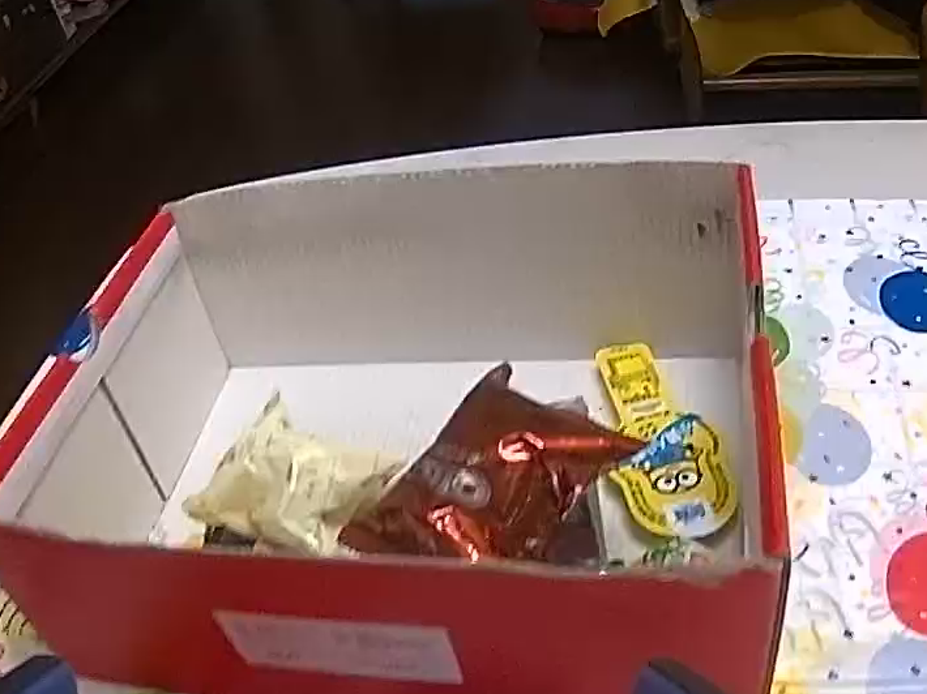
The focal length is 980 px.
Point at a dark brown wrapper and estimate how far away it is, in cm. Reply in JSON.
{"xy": [499, 476], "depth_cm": 33.6}
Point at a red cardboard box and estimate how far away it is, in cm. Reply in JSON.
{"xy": [368, 300], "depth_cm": 48.2}
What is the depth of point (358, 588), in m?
0.28
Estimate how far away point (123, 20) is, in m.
3.73
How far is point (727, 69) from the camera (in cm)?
187.3
